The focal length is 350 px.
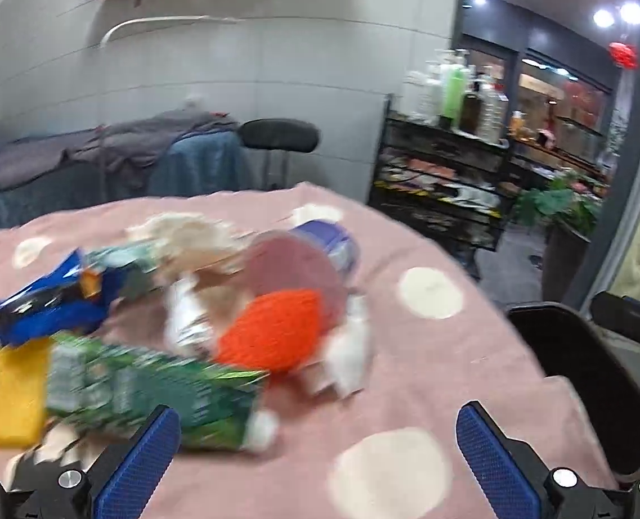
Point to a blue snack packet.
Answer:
(48, 308)

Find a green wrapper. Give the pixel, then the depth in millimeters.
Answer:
[149,393], 150 millimeters

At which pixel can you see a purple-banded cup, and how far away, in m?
(318,258), 0.236 m

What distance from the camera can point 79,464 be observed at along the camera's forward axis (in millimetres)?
126

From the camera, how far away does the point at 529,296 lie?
6.671ft

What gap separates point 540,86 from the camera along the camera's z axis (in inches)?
131.67

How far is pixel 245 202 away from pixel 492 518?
0.429 m

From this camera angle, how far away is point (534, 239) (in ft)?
10.229

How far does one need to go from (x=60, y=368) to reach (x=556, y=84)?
198.18 inches

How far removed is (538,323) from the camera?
0.446 meters

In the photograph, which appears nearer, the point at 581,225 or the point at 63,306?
the point at 63,306

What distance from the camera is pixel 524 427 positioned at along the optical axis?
6.87 inches

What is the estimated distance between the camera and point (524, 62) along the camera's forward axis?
327.5cm

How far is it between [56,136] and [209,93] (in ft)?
3.086

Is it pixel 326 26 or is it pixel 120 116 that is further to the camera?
pixel 120 116

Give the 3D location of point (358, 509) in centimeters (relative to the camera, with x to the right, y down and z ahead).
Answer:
(2.0, 12.7, 14.2)

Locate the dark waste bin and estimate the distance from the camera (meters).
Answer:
(599, 382), 0.366 meters

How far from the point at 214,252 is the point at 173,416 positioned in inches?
7.28

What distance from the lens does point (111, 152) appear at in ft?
2.569

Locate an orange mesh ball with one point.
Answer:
(270, 334)

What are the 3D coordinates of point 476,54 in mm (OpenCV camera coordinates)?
(1915, -2643, 3458)
